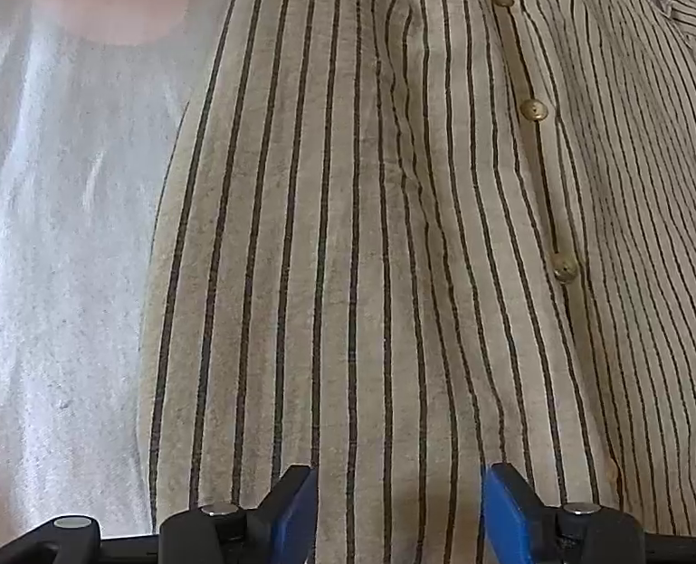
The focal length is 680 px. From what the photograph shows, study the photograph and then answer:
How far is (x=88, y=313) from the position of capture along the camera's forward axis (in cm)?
20.0

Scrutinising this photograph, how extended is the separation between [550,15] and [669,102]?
135 mm

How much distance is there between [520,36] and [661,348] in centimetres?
20.8

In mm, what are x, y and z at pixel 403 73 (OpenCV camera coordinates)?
(24, -97, 304)

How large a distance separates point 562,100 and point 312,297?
8.93 inches

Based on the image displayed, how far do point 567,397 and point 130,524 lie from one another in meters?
0.160

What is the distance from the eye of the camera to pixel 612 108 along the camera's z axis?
412mm

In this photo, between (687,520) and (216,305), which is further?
(687,520)

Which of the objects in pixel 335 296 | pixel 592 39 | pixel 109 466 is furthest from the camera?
pixel 592 39

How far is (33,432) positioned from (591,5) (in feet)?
1.539

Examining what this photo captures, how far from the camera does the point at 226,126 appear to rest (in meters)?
0.236

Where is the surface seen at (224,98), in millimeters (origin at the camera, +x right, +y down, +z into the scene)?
(-46, -68, 241)

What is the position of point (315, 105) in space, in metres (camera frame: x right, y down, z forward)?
(-0.013, -0.068, 0.255)

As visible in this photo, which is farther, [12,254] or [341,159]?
[341,159]

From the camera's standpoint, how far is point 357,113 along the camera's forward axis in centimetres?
26.4

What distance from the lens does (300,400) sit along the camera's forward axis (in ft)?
0.662

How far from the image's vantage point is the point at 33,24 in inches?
9.25

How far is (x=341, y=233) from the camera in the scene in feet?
0.764

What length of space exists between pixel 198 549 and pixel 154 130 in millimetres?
188

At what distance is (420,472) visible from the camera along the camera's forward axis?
20.5cm

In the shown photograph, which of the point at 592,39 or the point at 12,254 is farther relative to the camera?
the point at 592,39

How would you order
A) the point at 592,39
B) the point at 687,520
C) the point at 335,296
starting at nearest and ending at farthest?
the point at 335,296
the point at 687,520
the point at 592,39

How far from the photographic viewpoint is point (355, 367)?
0.213 meters
